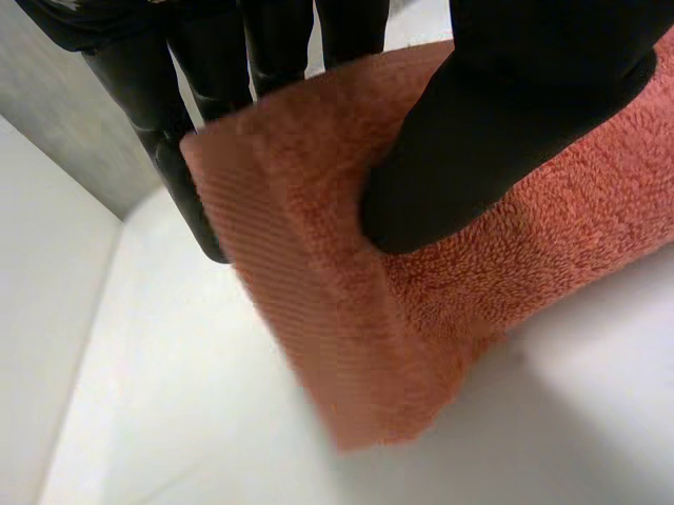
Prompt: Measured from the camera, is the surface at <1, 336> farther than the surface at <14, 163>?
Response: No

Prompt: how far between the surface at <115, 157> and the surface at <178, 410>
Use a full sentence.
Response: The surface at <178, 410> lies at a distance from the surface at <115, 157> of about 20.0 inches.

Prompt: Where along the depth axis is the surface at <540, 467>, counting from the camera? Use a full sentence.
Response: The depth of the surface at <540, 467> is 5.5 inches.

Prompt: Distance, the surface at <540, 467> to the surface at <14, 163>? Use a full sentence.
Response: The distance separating the surface at <540, 467> and the surface at <14, 163> is roughly 24.6 inches.

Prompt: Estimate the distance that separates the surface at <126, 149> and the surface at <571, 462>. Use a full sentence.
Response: A string stretched from the surface at <126, 149> to the surface at <571, 462> would measure 26.7 inches.

